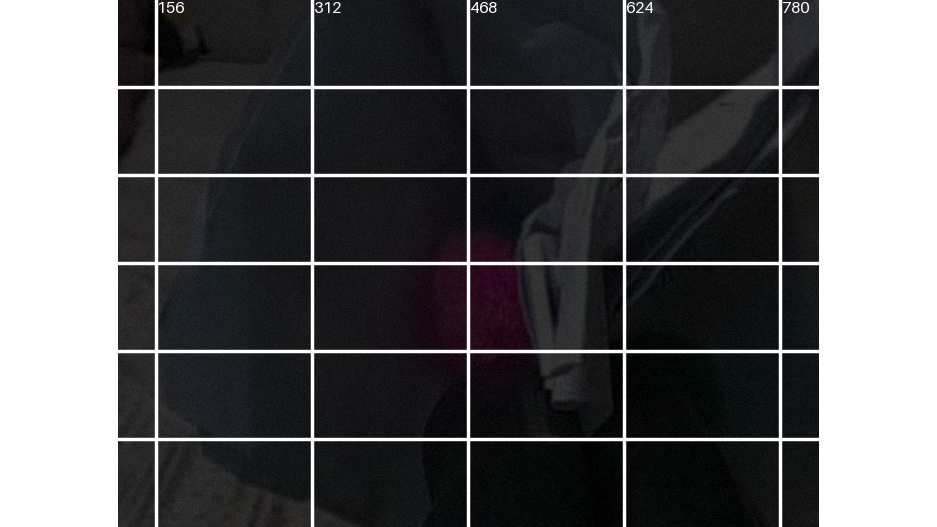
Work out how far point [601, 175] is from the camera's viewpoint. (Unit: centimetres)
10.0 cm
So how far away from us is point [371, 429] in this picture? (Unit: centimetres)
11.0 cm
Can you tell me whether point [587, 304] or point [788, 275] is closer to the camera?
point [587, 304]
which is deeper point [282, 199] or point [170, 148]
point [170, 148]
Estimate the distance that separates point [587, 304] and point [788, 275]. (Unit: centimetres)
4.2 cm
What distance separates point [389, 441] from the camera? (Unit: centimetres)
11.1 cm
